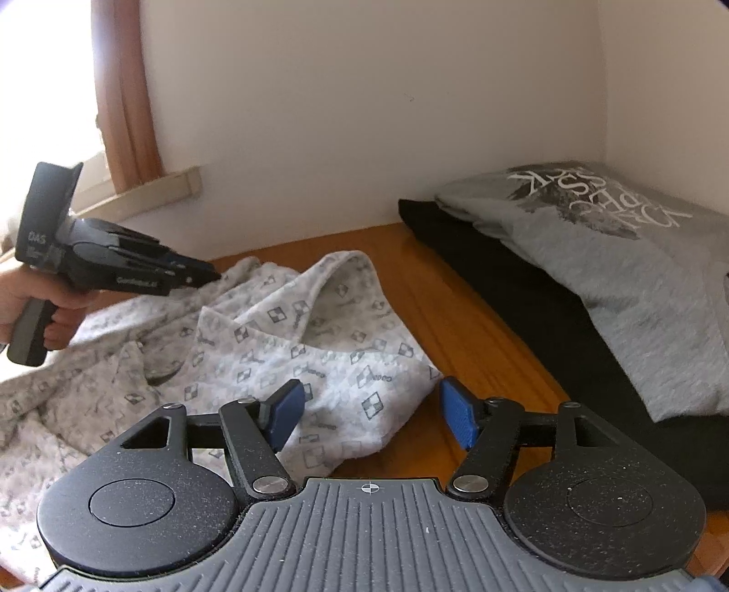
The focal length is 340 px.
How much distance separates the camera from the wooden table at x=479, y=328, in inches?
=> 8.2 in
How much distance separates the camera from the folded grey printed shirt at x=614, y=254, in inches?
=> 6.5 in
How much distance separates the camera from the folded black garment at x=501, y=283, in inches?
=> 8.8 in
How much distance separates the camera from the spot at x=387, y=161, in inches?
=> 14.2 in
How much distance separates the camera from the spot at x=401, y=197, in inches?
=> 15.1 in
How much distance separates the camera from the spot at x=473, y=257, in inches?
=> 10.2 in
